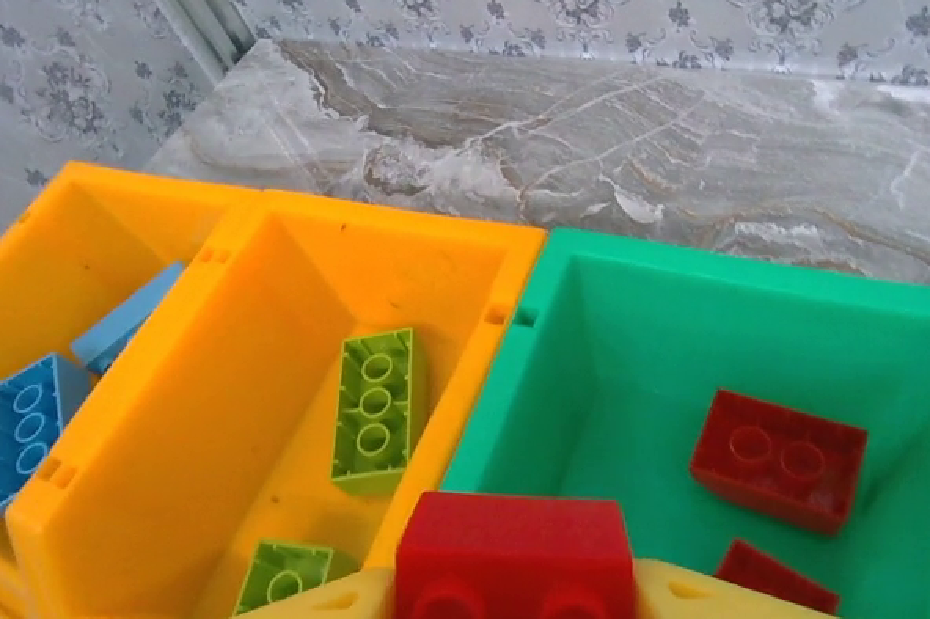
Query: Sweeping the blue brick at pixel (x=99, y=346) closer to the red lego at pixel (x=514, y=588): fingers go on which side of the blue brick at pixel (x=99, y=346), left or right, in the camera view?
[A] right
[B] left
Result: B
Query: In image coordinates where x increases rightward, what sign, negative or positive, does the horizontal displacement from the red lego at pixel (x=514, y=588) to the blue brick at pixel (x=99, y=346) have?
[A] positive
[B] negative
Result: B
